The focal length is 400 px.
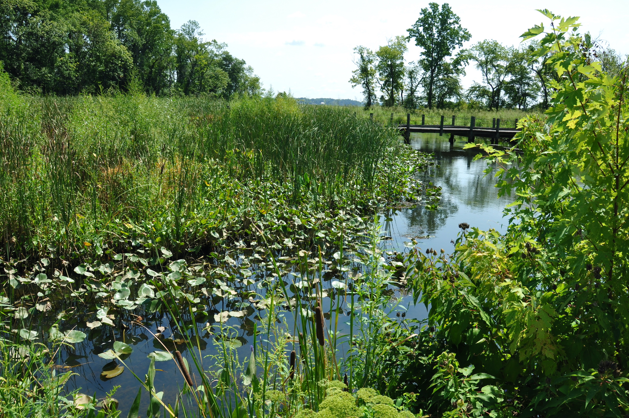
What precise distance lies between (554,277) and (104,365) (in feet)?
7.83

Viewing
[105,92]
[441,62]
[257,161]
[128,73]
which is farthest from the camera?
[441,62]

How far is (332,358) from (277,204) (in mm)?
3071

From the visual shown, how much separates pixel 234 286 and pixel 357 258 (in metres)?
1.07

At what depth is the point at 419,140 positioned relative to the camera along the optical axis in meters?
20.1

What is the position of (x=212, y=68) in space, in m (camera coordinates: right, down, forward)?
(-11.94, -16.61, 46.98)

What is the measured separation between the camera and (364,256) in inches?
145

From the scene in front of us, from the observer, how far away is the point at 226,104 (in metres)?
11.7

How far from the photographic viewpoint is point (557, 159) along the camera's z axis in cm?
125

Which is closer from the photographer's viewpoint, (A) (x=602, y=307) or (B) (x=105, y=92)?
(A) (x=602, y=307)

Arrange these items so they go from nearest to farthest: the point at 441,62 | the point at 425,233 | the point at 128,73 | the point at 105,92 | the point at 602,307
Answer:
the point at 602,307
the point at 425,233
the point at 105,92
the point at 128,73
the point at 441,62

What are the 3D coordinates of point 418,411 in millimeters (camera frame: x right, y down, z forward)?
(432, 837, 1615)

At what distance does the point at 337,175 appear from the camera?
5.86 meters

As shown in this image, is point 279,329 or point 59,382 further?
point 279,329

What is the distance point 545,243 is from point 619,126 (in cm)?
68

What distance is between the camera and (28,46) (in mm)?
27570

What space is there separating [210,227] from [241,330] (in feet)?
4.88

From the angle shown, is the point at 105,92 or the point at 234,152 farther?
the point at 105,92

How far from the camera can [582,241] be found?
1.34 metres

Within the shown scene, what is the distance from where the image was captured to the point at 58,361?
2259mm

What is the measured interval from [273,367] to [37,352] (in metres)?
1.21

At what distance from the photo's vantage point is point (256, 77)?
59.8 metres

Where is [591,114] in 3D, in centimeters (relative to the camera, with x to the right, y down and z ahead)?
(84, -29, 118)
